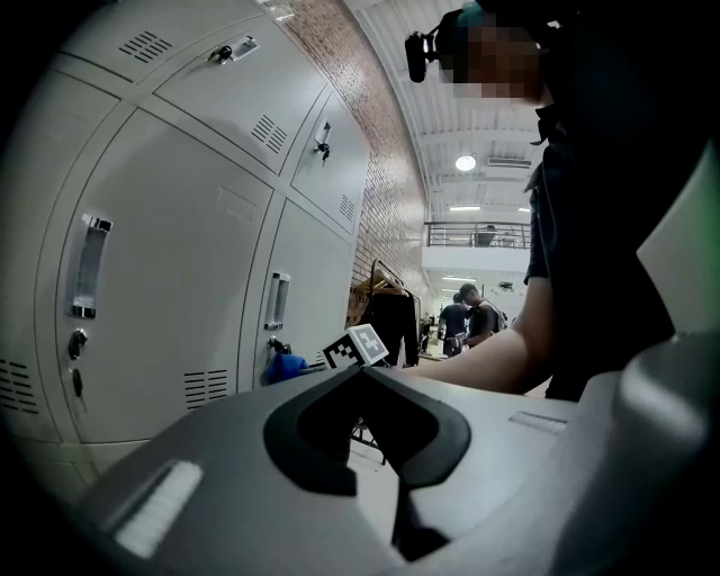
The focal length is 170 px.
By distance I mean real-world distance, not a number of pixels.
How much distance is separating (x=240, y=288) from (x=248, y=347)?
0.322 ft

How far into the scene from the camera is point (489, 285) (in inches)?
164.89

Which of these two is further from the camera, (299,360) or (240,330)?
(299,360)

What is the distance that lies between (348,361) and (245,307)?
0.18 metres

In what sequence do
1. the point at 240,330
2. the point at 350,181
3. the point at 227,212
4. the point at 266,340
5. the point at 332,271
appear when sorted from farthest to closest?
the point at 350,181 → the point at 332,271 → the point at 266,340 → the point at 240,330 → the point at 227,212

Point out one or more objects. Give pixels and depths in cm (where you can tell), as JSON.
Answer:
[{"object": "blue cloth", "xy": [284, 366], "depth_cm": 27.6}, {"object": "grey doors", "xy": [181, 260]}]

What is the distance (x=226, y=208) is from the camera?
0.649 ft

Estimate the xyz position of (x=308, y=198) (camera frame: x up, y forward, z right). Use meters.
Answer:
(0.195, 0.345, -0.114)

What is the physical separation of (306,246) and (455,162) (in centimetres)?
506.9

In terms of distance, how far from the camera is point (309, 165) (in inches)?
13.17

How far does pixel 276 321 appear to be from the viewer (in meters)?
0.29

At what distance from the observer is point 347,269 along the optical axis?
50.9cm

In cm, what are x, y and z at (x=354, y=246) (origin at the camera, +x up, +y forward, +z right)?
(12.8, 54.6, -1.8)

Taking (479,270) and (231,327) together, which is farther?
(479,270)

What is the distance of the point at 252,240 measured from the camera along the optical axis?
24.3 cm

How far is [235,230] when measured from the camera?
215 mm

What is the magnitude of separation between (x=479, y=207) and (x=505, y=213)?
2.708 feet

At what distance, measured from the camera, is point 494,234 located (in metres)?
3.94
